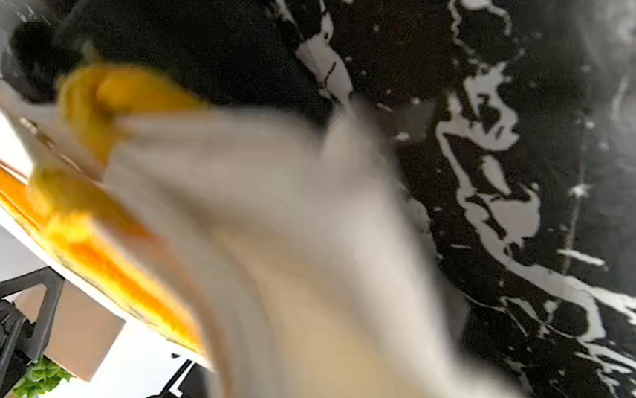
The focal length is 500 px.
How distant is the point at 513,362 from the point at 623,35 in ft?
0.474

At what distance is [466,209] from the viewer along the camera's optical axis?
0.469 ft

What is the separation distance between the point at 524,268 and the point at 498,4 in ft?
0.266

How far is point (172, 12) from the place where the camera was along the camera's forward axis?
0.129 m

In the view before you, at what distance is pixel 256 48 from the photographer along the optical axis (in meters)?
0.130

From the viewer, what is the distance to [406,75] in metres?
0.118

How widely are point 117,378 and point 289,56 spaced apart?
0.854 meters

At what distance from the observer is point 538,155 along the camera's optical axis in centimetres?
11.4

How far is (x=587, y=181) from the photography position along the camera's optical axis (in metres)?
0.112

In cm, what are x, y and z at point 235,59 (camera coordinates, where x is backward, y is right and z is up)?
(-13.3, -2.2, 3.4)

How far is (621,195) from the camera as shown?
11.0 centimetres

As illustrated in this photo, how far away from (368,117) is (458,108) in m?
0.028

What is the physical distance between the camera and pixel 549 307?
0.511ft

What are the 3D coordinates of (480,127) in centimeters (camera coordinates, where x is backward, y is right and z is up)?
(-11.7, 3.8, 1.5)

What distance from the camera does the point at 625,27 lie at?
0.084 metres

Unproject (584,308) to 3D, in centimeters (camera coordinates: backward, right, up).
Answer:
(-14.7, 7.8, -3.0)
